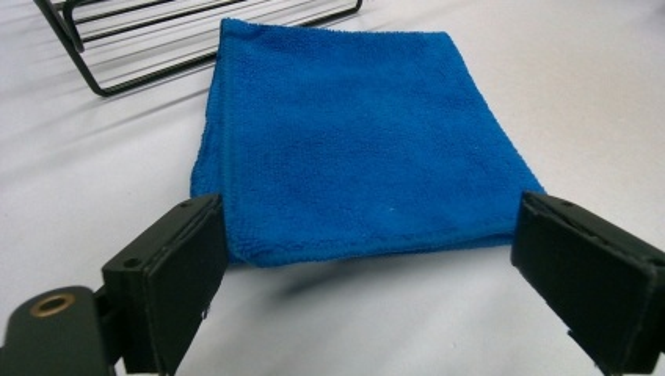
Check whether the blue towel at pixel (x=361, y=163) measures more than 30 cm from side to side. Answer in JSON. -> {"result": false}
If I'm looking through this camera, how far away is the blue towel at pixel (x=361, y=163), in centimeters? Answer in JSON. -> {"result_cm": 16.4}
